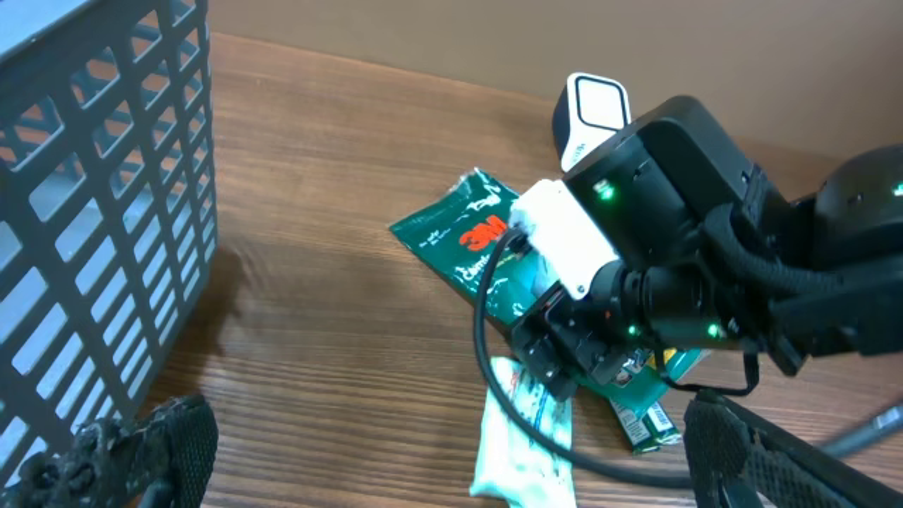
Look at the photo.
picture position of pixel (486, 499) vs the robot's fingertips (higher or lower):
lower
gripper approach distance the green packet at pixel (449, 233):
0.36 m
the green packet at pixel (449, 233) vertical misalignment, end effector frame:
down 0.11 m
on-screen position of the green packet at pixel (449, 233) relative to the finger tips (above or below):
above
